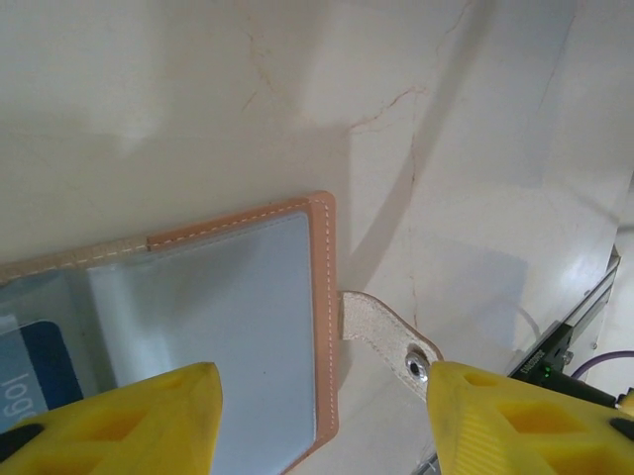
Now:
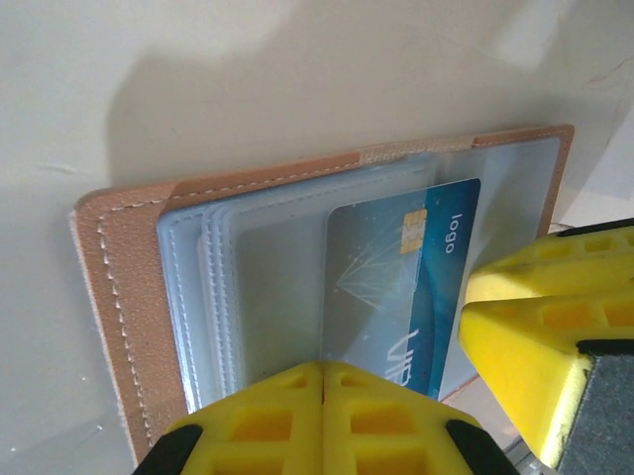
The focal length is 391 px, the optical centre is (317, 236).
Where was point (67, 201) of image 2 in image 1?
out of view
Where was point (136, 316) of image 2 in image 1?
out of view
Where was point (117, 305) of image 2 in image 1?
out of view
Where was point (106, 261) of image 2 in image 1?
out of view
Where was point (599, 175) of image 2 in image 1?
[415, 213]
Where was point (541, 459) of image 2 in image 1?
out of view
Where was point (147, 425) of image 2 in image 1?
out of view
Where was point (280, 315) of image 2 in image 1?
out of view
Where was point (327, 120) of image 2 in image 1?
out of view
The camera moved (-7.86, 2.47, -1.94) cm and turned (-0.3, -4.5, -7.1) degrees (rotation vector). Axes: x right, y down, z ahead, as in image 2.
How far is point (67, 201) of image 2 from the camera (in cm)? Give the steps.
In image 1: out of view, so can't triangulate
Estimated depth ≈ 6.2 cm
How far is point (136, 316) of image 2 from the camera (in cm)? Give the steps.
In image 1: out of view, so can't triangulate
Estimated depth ≈ 7.2 cm
